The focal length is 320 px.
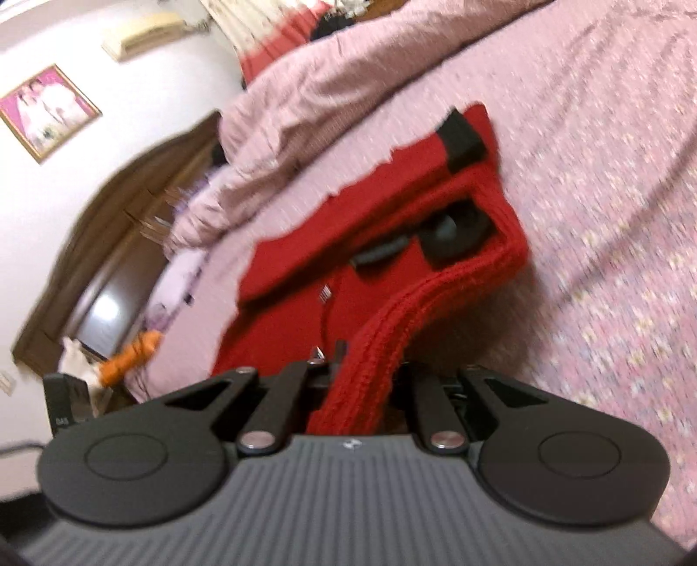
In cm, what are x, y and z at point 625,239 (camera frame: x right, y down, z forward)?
(16.5, -1.8, 14.5)

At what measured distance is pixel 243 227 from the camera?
0.97 metres

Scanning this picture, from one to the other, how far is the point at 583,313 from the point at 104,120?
2.31 m

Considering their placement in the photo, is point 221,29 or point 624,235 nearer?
point 624,235

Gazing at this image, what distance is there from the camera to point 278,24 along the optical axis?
2.11 meters

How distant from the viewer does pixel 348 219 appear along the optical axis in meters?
0.36

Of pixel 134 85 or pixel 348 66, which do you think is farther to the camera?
pixel 134 85

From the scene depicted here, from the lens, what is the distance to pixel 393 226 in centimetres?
31.0

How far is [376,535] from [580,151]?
0.29 metres

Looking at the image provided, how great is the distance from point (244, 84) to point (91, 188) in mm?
1699

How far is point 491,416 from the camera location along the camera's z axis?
0.06m

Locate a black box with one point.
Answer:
(65, 405)

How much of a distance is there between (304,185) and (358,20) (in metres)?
1.93

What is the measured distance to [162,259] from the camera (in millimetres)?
1384

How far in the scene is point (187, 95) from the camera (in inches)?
78.01

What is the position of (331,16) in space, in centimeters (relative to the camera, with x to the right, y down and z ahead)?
(-17.1, -197.9, 197.0)

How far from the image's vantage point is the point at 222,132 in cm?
143.8

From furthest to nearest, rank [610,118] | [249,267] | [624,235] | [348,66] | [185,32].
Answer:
[185,32] → [348,66] → [249,267] → [610,118] → [624,235]
